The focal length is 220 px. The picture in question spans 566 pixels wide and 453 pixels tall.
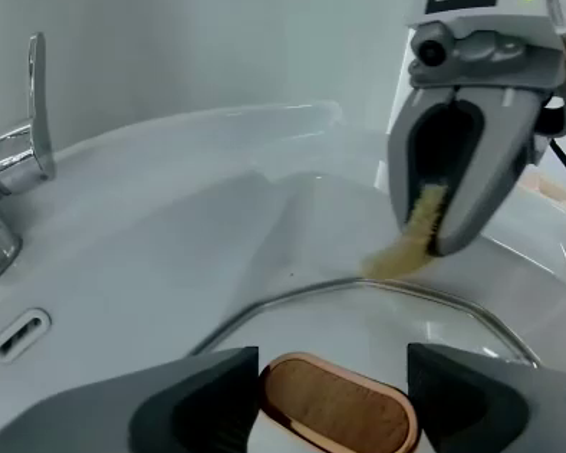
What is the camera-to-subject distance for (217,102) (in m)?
0.374

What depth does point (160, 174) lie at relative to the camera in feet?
0.638

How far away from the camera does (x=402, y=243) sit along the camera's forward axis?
103 millimetres

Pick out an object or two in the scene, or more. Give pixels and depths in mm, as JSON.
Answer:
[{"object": "wooden knob", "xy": [336, 412], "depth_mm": 67}]

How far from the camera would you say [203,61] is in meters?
0.325

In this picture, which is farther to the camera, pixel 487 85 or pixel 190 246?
pixel 190 246

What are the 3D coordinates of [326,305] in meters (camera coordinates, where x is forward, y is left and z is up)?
(0.229, -0.047, -0.089)

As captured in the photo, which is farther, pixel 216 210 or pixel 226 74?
pixel 226 74

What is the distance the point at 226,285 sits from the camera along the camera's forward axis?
212 millimetres

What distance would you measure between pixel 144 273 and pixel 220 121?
0.629 feet

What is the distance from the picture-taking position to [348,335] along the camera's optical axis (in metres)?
0.200

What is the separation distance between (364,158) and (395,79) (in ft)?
2.777

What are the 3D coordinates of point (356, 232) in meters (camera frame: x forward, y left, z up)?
(0.230, -0.081, -0.006)

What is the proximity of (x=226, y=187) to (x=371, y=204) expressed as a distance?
14.4 centimetres

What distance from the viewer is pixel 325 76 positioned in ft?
1.712

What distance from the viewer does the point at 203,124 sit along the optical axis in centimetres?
24.3

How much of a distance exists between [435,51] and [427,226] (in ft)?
0.355

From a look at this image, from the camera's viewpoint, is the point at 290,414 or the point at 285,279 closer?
the point at 290,414
